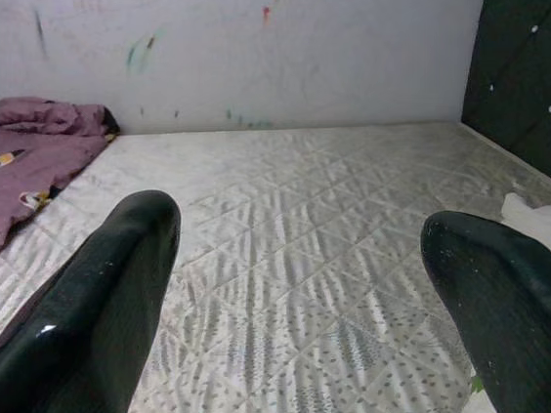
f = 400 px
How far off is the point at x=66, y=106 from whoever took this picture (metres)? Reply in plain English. The depth is 1.289 metres.
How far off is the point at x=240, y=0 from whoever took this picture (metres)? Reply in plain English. The depth is 1.226 metres.
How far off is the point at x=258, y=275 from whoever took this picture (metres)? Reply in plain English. The depth is 0.706 metres.
